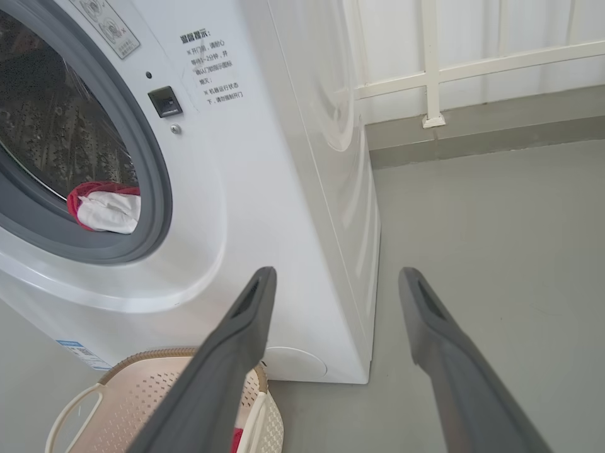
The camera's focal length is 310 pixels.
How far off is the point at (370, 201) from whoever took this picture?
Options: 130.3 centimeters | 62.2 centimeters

62.2 centimeters

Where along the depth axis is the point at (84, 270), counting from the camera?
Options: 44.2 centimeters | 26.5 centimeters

44.2 centimeters

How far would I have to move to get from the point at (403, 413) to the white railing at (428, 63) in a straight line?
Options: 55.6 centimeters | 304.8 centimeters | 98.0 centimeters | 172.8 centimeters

98.0 centimeters

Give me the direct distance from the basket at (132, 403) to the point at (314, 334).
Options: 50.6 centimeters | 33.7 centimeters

33.7 centimeters

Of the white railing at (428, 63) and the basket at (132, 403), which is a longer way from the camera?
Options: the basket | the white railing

the white railing

